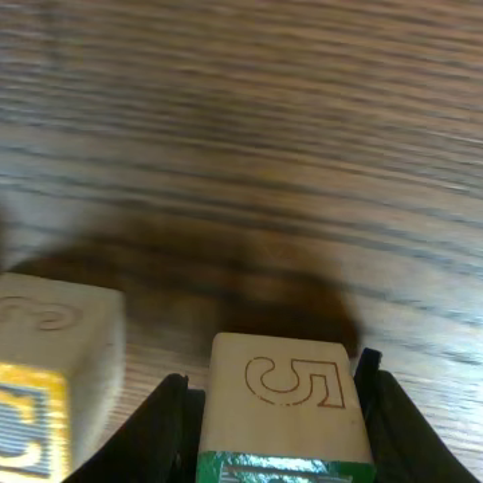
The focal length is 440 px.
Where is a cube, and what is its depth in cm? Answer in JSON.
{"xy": [283, 427], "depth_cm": 7.3}
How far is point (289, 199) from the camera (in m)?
0.09
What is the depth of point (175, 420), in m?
0.07
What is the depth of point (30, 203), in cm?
9.5
